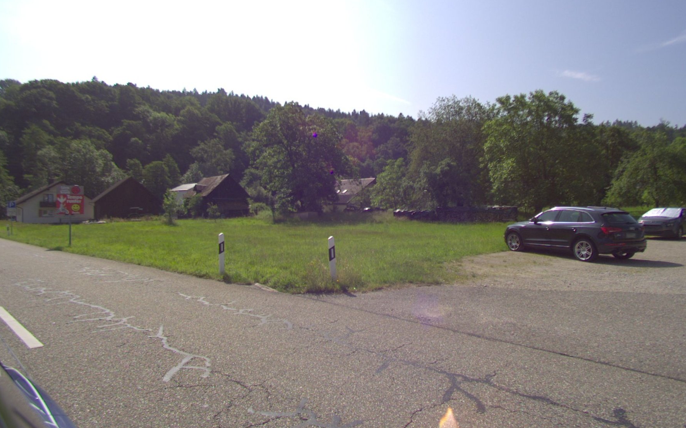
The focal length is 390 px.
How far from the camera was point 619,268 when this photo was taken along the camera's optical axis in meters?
10.3

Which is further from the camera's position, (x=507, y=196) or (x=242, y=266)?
(x=507, y=196)

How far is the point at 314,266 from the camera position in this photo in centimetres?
1088

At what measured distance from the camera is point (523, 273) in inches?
385

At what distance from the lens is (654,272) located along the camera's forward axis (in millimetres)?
9324

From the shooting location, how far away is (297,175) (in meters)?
50.8

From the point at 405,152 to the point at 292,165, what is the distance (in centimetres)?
1539

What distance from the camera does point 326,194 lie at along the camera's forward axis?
55.5 metres

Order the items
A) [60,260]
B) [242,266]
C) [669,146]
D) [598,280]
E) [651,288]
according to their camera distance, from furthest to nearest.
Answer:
1. [669,146]
2. [60,260]
3. [242,266]
4. [598,280]
5. [651,288]

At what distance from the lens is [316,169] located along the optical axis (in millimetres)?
57041

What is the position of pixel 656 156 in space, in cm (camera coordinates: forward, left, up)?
(3816, -3126, 564)

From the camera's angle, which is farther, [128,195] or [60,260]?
[128,195]

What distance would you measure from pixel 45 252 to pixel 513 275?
1906 cm

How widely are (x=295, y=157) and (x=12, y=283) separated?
151 ft

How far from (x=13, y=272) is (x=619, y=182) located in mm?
58769

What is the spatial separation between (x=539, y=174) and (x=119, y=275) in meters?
39.1

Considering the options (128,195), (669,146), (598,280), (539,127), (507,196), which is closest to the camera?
(598,280)

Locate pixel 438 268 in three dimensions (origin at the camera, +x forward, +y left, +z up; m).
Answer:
(9.93, -2.47, -1.36)

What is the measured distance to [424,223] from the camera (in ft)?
131

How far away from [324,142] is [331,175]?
23.9 ft

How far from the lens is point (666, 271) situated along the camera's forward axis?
9.57m

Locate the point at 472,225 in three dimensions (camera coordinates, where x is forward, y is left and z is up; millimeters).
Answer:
(35739, -12039, -1066)

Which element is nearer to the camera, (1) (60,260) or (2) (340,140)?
(1) (60,260)
